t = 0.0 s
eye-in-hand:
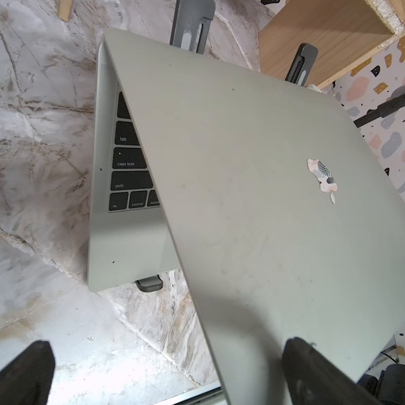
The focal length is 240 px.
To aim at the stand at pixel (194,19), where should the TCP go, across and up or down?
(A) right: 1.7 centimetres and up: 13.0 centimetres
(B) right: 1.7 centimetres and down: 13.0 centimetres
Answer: A
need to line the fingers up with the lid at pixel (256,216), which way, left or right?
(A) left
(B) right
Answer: B
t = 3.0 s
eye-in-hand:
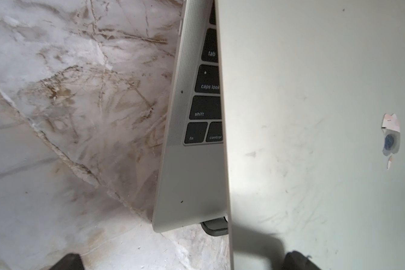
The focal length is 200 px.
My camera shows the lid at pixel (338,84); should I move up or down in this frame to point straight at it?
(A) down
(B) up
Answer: B
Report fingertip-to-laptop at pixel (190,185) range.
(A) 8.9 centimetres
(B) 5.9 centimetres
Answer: A
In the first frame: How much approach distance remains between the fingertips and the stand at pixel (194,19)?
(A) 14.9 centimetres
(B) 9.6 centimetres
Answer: A
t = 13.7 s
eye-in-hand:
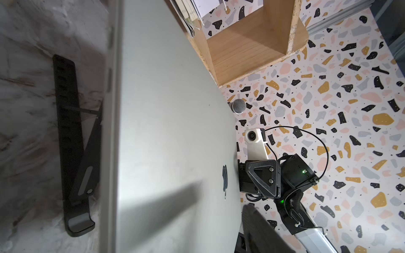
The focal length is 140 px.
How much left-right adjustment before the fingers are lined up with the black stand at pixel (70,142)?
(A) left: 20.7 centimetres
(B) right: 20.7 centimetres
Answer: A
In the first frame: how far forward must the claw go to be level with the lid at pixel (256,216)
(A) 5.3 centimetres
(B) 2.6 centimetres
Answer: A
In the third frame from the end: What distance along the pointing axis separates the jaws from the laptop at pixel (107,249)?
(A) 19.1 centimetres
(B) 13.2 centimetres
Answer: B
